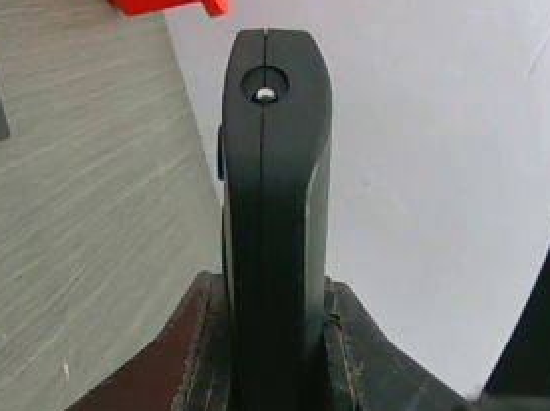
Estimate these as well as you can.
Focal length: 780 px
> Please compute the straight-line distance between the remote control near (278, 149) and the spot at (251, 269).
0.016 m
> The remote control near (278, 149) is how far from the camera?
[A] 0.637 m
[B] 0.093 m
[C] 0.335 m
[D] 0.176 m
B
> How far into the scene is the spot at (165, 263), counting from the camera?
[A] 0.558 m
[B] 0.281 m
A
